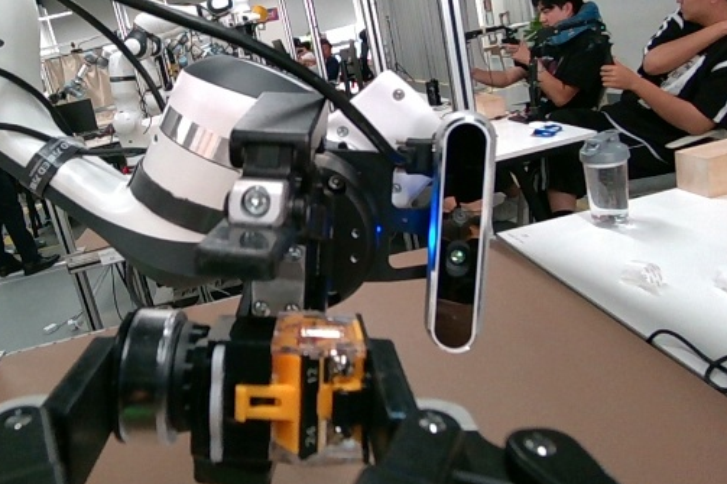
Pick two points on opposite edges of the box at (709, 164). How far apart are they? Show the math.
Physical size ≈ 11.9 cm
Endpoints: (706, 144), (716, 195)
Size in pixels = √((716 - 706)² + (195 - 144)²) = 52 px
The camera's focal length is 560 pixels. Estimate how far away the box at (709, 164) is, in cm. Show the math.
Distance from the camera = focal length × physical size / size in pixels = 560 × 11.9 / 52 = 128.2 cm
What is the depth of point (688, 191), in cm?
126.8
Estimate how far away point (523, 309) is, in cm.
95.8
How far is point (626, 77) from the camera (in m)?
2.170
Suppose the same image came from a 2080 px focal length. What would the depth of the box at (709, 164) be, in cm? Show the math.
Distance from the camera = focal length × physical size / size in pixels = 2080 × 11.9 / 52 = 476.0 cm
